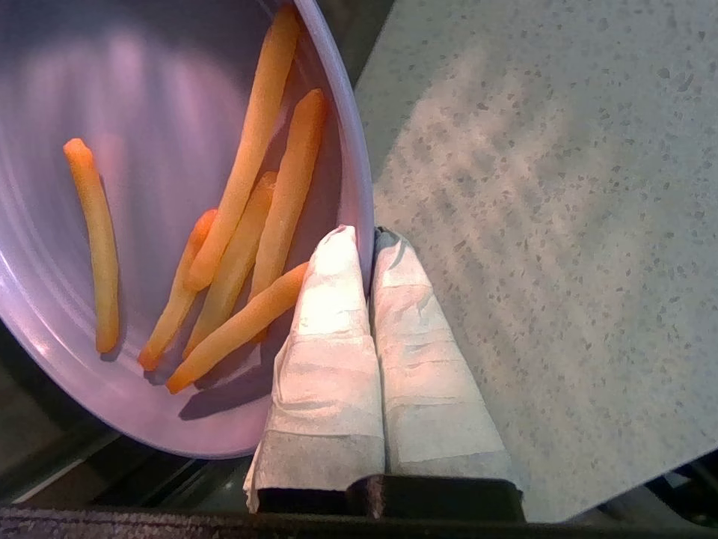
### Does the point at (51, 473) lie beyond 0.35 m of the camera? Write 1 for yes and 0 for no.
0

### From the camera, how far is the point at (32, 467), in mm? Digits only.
263

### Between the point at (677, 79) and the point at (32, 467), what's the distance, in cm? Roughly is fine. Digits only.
38

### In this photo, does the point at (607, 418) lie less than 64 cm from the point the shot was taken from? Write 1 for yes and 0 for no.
1

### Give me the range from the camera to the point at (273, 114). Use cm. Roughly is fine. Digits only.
14

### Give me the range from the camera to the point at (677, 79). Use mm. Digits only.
211

